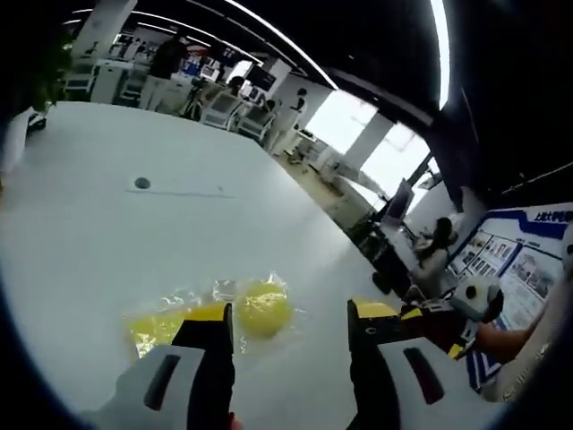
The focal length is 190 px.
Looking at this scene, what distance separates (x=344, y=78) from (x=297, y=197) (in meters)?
4.820

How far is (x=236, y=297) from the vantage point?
10.89 inches

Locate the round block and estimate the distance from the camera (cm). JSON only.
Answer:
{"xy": [263, 307], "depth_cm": 24.9}

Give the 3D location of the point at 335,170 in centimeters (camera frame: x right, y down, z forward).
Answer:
(115.4, -115.8, 471.3)

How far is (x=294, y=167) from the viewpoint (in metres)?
4.305

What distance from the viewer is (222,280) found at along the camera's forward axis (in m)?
0.285

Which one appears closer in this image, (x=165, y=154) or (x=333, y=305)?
(x=333, y=305)

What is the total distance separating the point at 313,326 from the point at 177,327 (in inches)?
9.80

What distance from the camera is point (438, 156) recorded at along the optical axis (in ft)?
1.931

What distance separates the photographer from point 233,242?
37.1 cm

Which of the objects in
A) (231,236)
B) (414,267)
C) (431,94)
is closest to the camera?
(231,236)

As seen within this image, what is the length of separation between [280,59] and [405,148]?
4890mm

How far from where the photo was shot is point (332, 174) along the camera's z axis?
4754 millimetres

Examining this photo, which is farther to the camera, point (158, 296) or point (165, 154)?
point (165, 154)

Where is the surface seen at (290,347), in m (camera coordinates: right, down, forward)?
(0.000, 0.213, 0.253)

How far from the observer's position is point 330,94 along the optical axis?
15.916 ft

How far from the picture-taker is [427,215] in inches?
138.56

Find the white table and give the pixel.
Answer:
(107, 241)

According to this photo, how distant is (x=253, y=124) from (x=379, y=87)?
115.72 inches
